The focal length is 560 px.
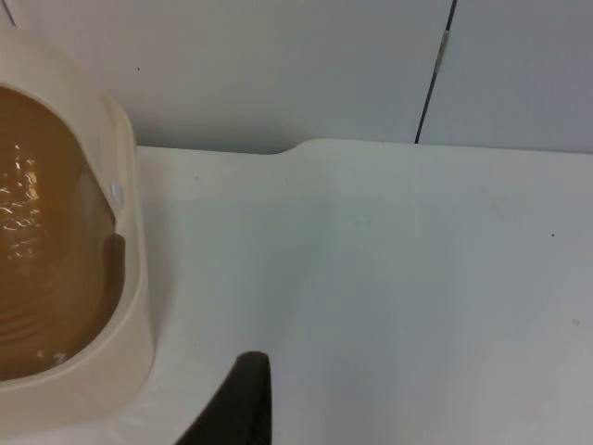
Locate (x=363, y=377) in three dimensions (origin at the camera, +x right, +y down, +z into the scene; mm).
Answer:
(57, 116, 471)

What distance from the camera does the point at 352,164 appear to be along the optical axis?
608 millimetres

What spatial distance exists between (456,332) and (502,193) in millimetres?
172

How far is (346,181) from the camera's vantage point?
1.950 feet

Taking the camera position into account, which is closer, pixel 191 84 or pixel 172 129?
pixel 191 84

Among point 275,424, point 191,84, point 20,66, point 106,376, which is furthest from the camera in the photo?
point 191,84

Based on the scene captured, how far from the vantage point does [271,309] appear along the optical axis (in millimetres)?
508

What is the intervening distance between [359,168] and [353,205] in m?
0.05

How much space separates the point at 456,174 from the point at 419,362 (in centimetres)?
21.9

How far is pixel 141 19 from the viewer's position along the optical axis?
50.6 cm

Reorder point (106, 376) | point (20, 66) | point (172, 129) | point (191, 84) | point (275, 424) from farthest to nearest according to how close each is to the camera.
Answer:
point (172, 129)
point (191, 84)
point (275, 424)
point (106, 376)
point (20, 66)

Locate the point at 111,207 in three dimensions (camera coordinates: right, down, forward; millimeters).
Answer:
(-125, -21, 387)

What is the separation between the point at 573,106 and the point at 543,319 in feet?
0.70

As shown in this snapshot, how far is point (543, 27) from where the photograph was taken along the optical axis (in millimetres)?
478

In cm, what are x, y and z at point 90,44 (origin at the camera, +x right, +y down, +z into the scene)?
(-19.3, -18.4, 53.8)

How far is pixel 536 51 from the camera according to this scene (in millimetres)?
501

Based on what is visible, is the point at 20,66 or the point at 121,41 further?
the point at 121,41

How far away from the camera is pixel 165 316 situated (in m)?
0.50

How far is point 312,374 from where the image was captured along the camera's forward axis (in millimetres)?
474

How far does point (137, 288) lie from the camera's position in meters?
0.37

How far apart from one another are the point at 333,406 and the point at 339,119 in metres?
0.30

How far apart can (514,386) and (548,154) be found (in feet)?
0.90

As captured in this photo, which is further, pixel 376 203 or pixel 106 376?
pixel 376 203
